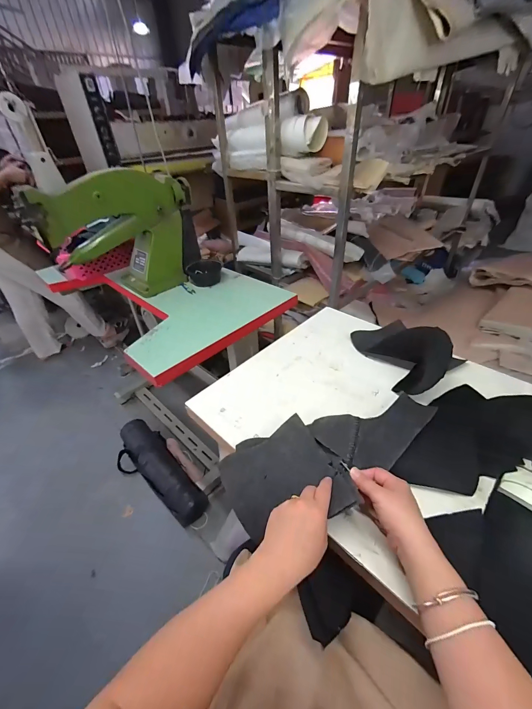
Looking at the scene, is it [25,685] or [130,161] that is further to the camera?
[130,161]

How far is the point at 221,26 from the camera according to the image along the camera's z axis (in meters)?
0.972

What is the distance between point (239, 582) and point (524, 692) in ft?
0.865

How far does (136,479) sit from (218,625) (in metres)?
1.112

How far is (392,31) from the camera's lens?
2.241ft

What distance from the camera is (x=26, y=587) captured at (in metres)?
0.972

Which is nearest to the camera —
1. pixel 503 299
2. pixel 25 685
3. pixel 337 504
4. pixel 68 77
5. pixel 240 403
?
pixel 337 504

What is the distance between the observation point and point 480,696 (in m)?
0.257

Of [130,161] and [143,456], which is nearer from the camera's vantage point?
[143,456]

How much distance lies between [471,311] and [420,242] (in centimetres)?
47.8

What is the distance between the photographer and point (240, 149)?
1.276 metres

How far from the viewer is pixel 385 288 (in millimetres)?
2079

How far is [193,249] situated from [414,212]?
1.529m

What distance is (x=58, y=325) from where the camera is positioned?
6.454 feet

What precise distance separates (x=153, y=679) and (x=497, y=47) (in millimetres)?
1809

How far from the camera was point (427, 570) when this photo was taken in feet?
1.042

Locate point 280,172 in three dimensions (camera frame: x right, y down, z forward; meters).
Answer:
(0.058, -0.712, 1.140)

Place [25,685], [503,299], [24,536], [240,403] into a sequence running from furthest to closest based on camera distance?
[503,299] → [24,536] → [25,685] → [240,403]

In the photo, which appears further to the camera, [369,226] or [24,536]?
[369,226]

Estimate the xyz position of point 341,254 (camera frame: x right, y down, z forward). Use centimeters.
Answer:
(28.6, -38.0, 110.2)

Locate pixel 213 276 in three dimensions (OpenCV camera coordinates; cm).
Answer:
(-19.2, -28.4, 106.6)

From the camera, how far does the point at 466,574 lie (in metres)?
0.367

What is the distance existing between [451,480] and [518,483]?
10.7cm
